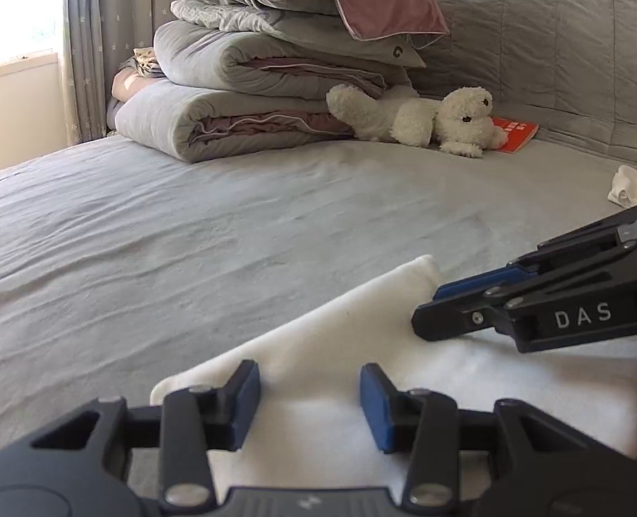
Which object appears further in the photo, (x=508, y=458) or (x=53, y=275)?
(x=53, y=275)

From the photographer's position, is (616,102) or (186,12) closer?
(616,102)

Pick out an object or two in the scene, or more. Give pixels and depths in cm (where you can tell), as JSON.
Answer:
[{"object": "grey bed", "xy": [118, 245], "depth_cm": 38.8}, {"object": "folded white cloth", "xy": [452, 384]}, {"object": "plush dog", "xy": [424, 118], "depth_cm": 70.6}]

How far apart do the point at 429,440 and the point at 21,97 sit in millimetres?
2534

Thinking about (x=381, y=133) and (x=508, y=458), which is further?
(x=381, y=133)

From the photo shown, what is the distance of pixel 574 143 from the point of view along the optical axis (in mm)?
719

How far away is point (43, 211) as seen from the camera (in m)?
0.527

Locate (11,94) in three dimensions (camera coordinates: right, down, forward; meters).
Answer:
(-1.681, -0.930, 1.700)

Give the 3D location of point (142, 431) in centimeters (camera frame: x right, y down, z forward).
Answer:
(-4.3, 4.2, 8.8)

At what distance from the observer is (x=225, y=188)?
550 millimetres

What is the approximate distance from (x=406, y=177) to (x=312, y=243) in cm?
24.1

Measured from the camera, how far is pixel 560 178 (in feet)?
1.827

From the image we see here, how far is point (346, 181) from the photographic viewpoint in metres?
0.541

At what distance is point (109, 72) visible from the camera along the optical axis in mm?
1957

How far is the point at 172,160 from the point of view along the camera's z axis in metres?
0.779

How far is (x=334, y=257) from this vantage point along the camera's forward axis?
1.144 feet

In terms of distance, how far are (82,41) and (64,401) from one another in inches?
91.15

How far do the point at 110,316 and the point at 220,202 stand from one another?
0.241 metres
